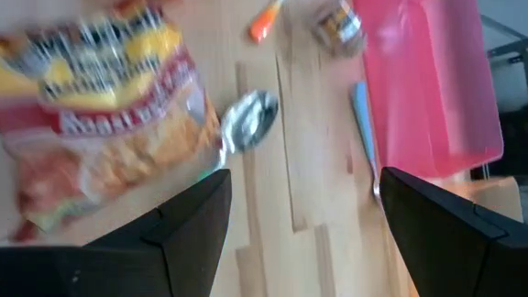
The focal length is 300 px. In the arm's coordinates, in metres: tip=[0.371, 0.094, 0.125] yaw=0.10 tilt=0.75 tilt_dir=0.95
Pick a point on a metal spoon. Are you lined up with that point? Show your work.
Metal spoon: pixel (247, 121)
Going straight down, the gripper lands at: (200, 186)
Error right in the image ≈ 0.031 m
Error up in the image ≈ 0.051 m
Image right, in the arm's axes = (cos(yaw), sin(yaw)) = (cos(0.10), sin(0.10)) = (0.995, 0.100)
Image up, in the arm's axes = (-sin(yaw), cos(yaw)) = (-0.100, 0.995)
Move = error right × image right + error up × image up = 0.031 × (0.995, 0.100) + 0.051 × (-0.100, 0.995) = (0.026, 0.054) m
Goal = tip + move = (0.371, 0.094) + (0.026, 0.054) = (0.397, 0.148) m
Length of the move = √(0.026² + 0.054²) = 0.060 m
Lined up (within 0.02 m)? 0.060 ≥ 0.02, so no
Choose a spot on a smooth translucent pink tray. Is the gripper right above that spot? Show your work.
Smooth translucent pink tray: pixel (433, 79)
Going straight down, the gripper lands at: (200, 186)
Error right in the image ≈ 0.345 m
Error up in the image ≈ 0.158 m
Image right, in the arm's axes = (cos(yaw), sin(yaw)) = (cos(0.10), sin(0.10)) = (0.995, 0.100)
Image up, in the arm's axes = (-sin(yaw), cos(yaw)) = (-0.100, 0.995)
Move = error right × image right + error up × image up = 0.345 × (0.995, 0.100) + 0.158 × (-0.100, 0.995) = (0.327, 0.192) m
Goal = tip + move = (0.371, 0.094) + (0.327, 0.192) = (0.698, 0.286) m
Length of the move = √(0.327² + 0.192²) = 0.379 m
Lined up (within 0.02 m)? 0.379 ≥ 0.02, so no
